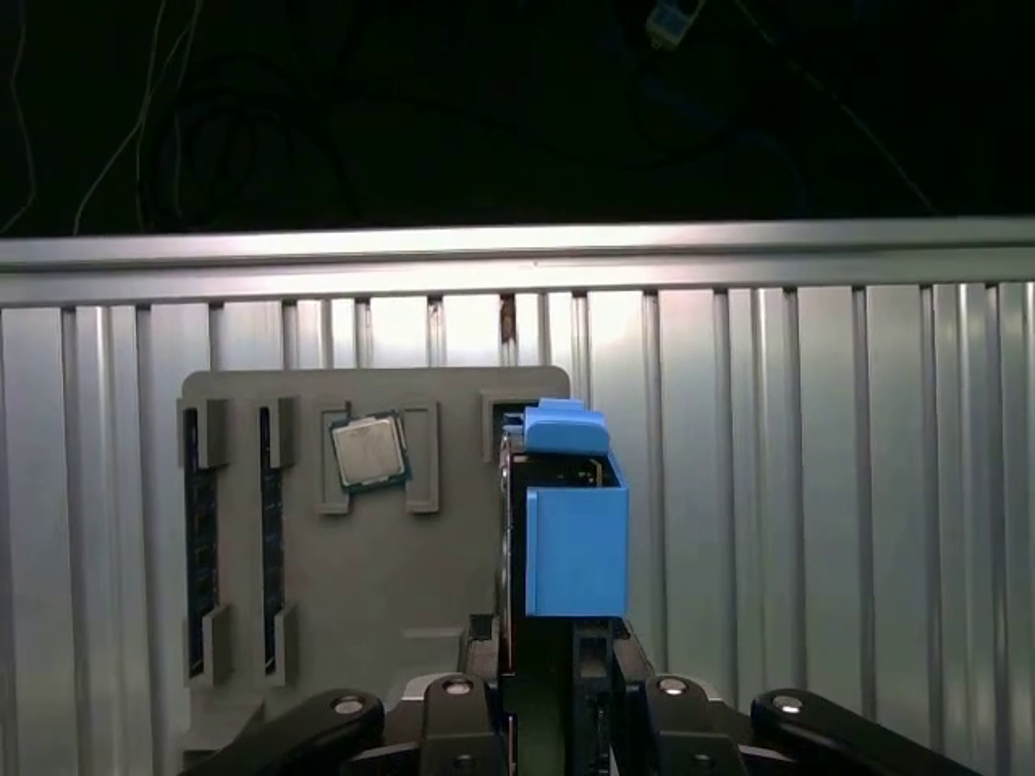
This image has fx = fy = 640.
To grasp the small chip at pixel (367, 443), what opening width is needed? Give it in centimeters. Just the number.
3.6

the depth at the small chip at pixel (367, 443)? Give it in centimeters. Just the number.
33.1

